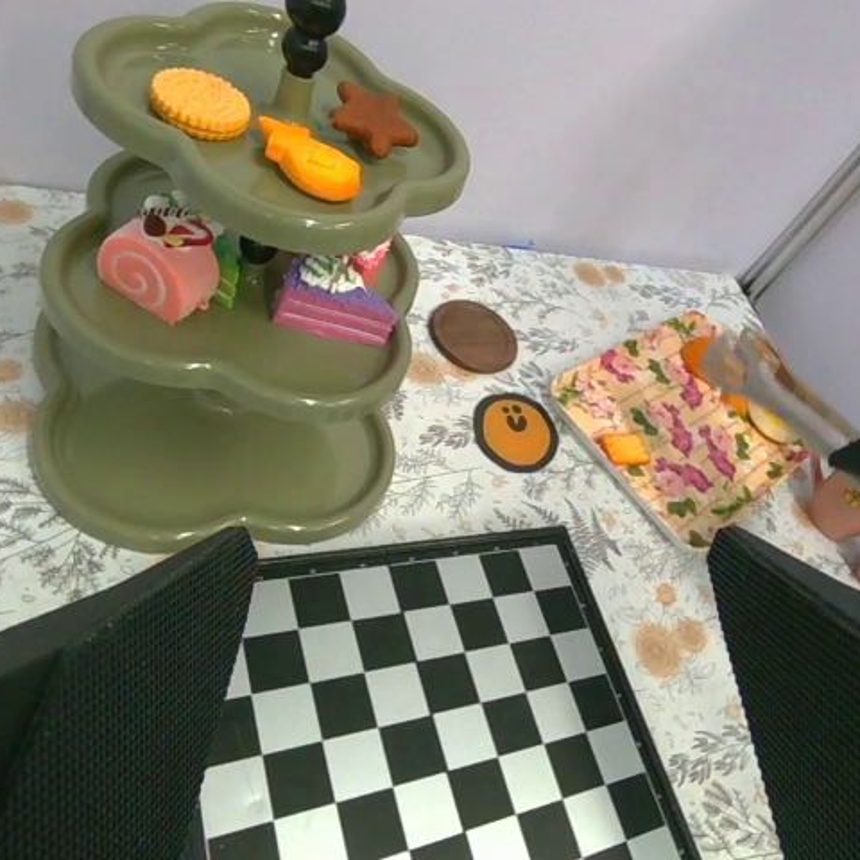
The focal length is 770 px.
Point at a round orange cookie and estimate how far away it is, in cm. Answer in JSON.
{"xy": [199, 103], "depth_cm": 37.4}
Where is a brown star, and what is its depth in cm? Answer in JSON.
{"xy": [368, 115], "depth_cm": 41.9}
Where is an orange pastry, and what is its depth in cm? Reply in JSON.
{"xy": [316, 165], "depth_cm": 37.4}
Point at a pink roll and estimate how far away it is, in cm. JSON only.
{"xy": [162, 276], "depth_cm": 41.9}
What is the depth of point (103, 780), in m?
0.09
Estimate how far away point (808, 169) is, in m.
0.91
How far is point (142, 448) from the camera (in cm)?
52.7
